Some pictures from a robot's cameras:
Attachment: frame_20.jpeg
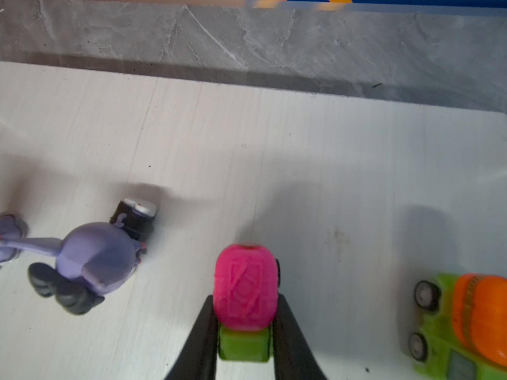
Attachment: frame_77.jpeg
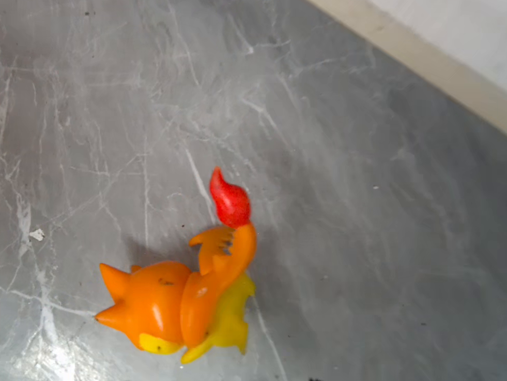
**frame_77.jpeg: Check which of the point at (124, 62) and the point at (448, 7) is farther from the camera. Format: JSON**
{"value": "point at (124, 62)"}

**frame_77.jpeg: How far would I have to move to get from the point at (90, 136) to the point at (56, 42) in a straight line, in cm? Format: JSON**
{"value_cm": 6.0}

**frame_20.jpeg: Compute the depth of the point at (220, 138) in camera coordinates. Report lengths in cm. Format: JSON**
{"value_cm": 14.2}

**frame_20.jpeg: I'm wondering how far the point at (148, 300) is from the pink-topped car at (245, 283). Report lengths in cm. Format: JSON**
{"value_cm": 7.7}

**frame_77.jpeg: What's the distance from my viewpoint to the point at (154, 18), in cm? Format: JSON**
{"value_cm": 20.5}

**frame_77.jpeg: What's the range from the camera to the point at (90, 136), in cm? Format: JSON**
{"value_cm": 18.9}

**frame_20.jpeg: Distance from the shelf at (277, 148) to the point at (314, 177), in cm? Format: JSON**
{"value_cm": 2.9}

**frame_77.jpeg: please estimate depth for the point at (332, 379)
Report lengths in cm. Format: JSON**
{"value_cm": 17.3}

